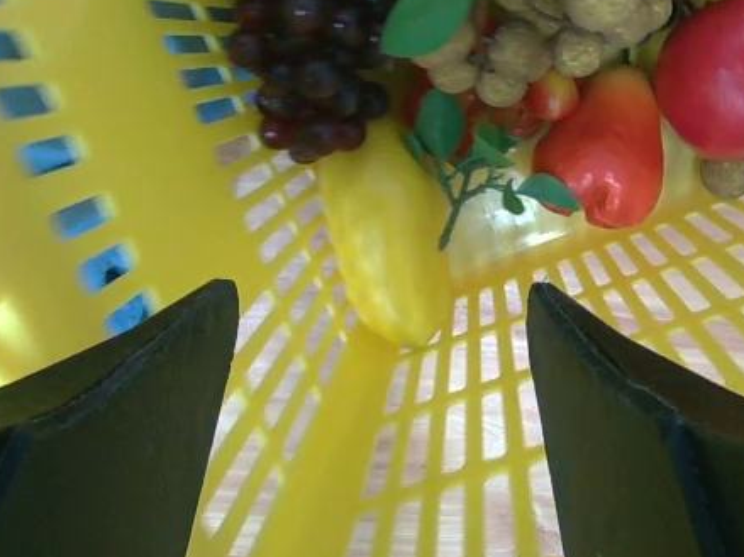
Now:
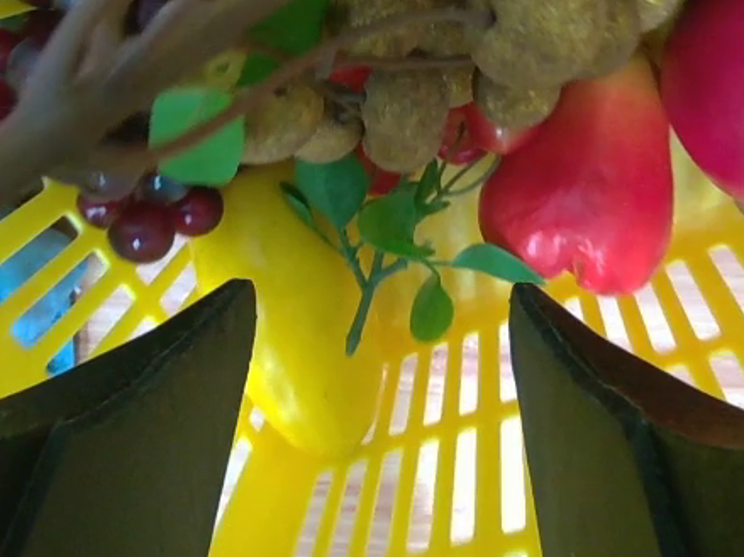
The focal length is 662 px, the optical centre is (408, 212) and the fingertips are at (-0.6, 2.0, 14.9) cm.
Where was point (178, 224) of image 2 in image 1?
[342, 135]
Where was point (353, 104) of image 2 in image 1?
[485, 45]
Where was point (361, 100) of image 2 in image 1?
[492, 42]
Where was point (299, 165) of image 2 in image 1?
[431, 98]
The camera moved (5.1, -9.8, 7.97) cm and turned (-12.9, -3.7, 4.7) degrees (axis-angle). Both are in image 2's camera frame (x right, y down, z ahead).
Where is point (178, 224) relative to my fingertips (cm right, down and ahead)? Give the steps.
Same point in image 1: (342, 135)
Lens distortion: small
Without the rotation = (342, 135) rotated by (12.9, 3.7, -4.7) degrees = (370, -18)
Shift in y = -18 − 224 = -242 px
Pixels from centre = -18 − 212 = -230 px
Depth = (focal length × move down − pixels from centre × move ahead) / shift = (662 × (-9.8) − (-230) × 7.97) / (-242) = (-6487.6 − (-1833.1)) / (-242) = -4654.5 / (-242) = 19.2 cm
Right of the camera = (x − centre x) × depth / focal length = (178 − 408) × 19.2 / 662 = -6.7 cm
Down from the camera = (y − centre y) × depth / focal length = (224 − 212) × 19.2 / 662 = 0.3 cm
From the fingertips = (right, down, depth) − fingertips = (-6.7, 0.3, 19.2) − (-0.6, 2.0, 14.9) = (-6.1, -1.7, 4.3) cm
Would closing now pinch that exact spot? no
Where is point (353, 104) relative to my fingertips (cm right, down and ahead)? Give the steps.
Same point in image 1: (485, 45)
Lens distortion: small
Without the rotation = (485, 45) rotated by (12.9, 3.7, -4.7) degrees = (516, -137)
Shift in y = -137 − 104 = -241 px
Pixels from centre = -137 − 212 = -349 px
Depth = (focal length × move down − pixels from centre × move ahead) / shift = (662 × (-9.8) − (-349) × 7.97) / (-241) = (-6487.6 − (-2781.53)) / (-241) = -3706.07 / (-241) = 15.4 cm
Right of the camera = (x − centre x) × depth / focal length = (353 − 408) × 15.4 / 662 = -1.3 cm
Down from the camera = (y − centre y) × depth / focal length = (104 − 212) × 15.4 / 662 = -2.5 cm
From the fingertips = (right, down, depth) − fingertips = (-1.3, -2.5, 15.4) − (-0.6, 2.0, 14.9) = (-0.7, -4.5, 0.5) cm
Would closing now pinch that exact spot? no
